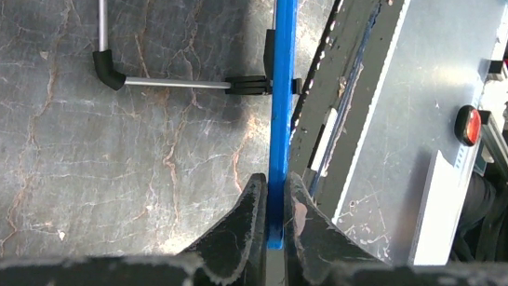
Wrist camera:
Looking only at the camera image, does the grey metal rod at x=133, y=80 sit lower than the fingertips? No.
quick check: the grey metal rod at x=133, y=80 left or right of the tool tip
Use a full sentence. To grasp the grey metal rod at x=133, y=80, the jaws have to slide left.
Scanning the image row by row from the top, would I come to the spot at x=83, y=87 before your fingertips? Yes.
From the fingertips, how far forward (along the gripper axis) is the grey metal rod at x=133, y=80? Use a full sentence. Looking down the gripper's axis, the fingertips are behind the grey metal rod at x=133, y=80 by 10.9 cm.
